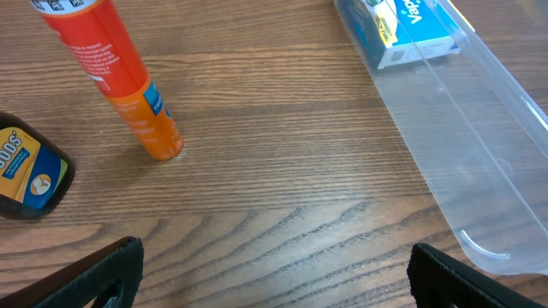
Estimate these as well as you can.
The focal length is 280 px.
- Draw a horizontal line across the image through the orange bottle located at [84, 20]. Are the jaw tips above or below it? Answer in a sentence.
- The jaw tips appear below the orange bottle located at [84, 20] in the image.
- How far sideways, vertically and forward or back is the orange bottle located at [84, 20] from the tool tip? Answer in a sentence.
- Shift 3.2 in to the left, 2.8 in up and 2.4 in forward.
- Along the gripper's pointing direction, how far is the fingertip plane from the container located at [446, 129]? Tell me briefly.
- 5.5 in or so.
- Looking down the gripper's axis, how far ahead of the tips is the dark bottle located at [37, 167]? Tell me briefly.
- Close to 3.2 in.
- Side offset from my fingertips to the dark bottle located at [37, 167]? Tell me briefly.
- Looks like 5.9 in to the left.
